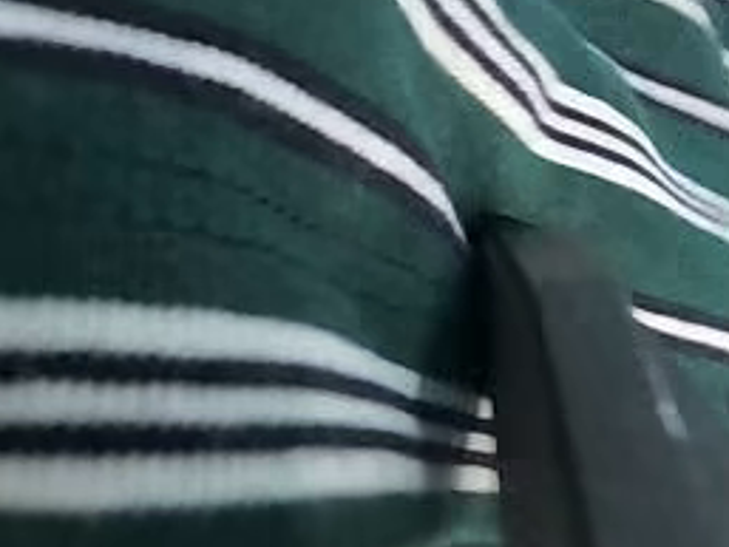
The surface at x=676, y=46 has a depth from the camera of 14.5cm.
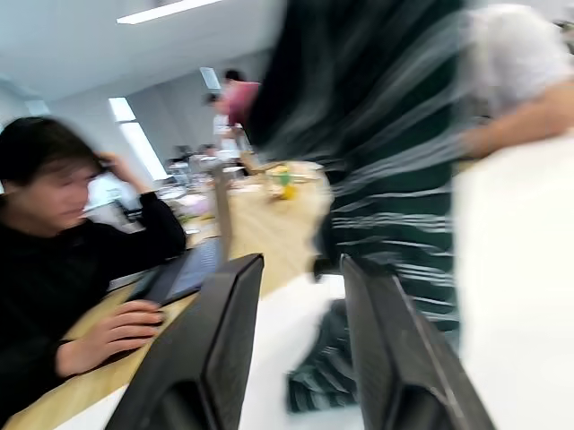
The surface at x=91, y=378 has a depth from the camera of 41.0cm.
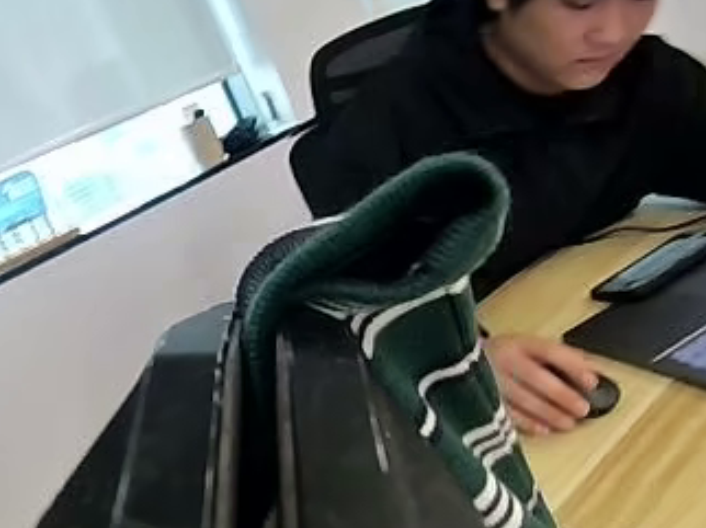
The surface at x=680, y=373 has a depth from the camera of 60.9cm.
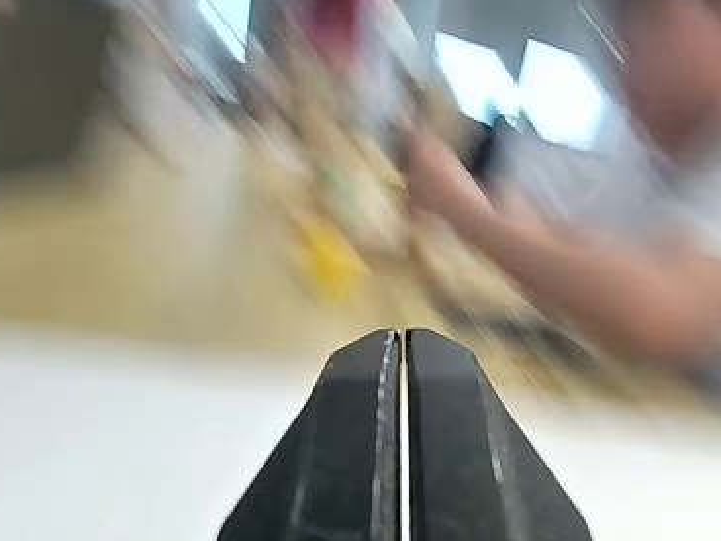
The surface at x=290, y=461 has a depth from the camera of 6.4cm.
